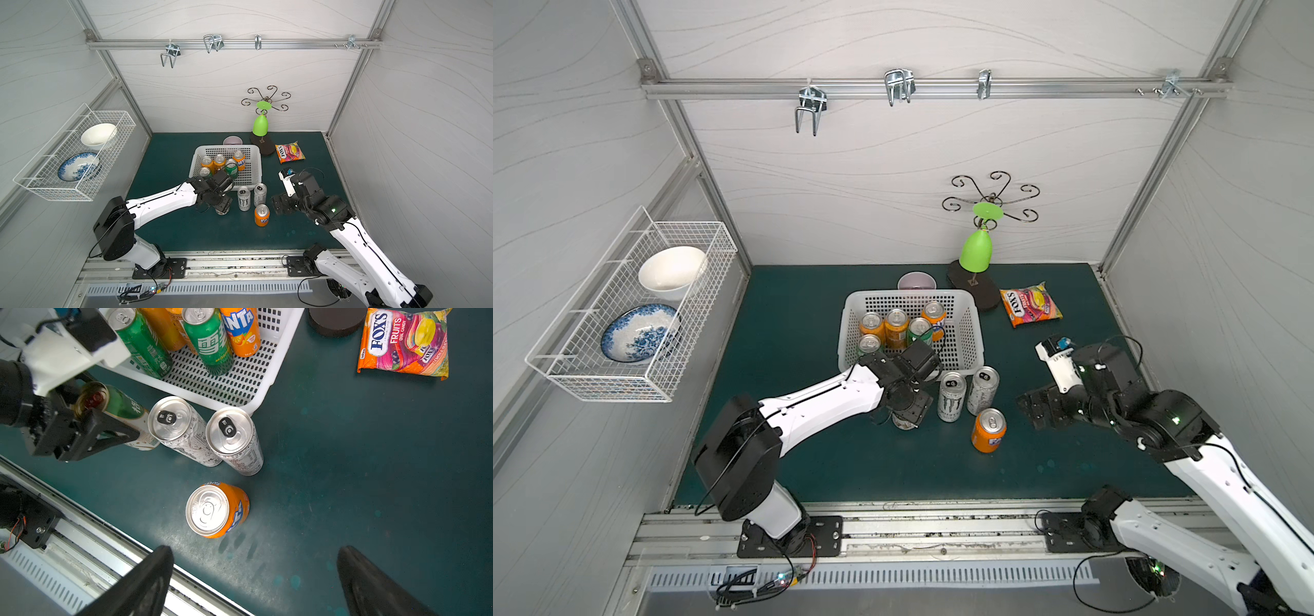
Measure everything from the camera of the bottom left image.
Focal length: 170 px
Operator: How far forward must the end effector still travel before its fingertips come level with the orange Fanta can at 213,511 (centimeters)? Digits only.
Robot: 9.5
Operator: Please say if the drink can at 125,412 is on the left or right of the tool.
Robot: left
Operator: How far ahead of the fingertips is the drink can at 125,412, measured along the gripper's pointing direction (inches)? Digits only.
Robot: 7.3
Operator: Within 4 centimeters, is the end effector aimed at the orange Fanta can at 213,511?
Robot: No.
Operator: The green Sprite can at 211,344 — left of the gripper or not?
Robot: Yes.
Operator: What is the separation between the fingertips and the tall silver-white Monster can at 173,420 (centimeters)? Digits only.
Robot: 17.0
